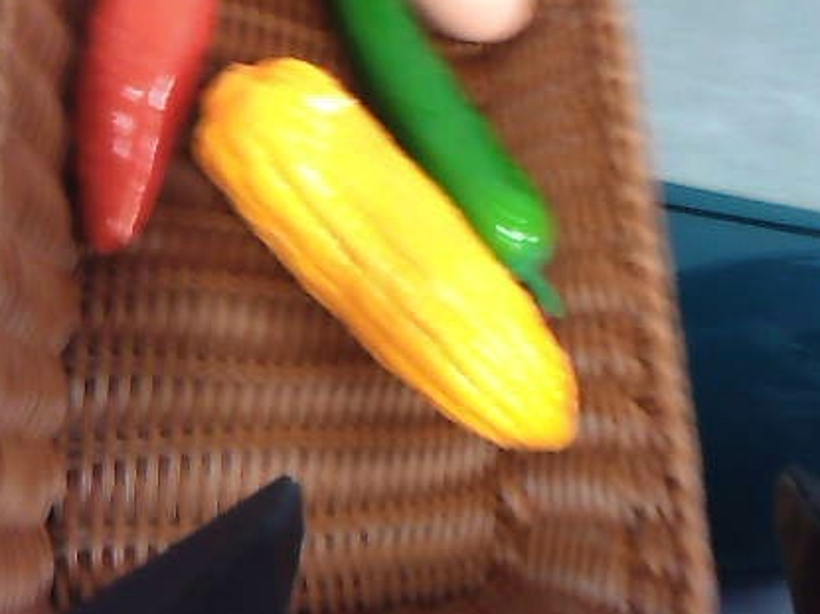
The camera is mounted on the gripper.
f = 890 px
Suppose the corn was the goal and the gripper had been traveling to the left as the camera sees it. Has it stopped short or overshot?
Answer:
Stopped short
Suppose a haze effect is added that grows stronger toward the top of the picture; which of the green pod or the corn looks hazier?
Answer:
The green pod
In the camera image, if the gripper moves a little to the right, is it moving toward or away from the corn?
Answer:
Away from
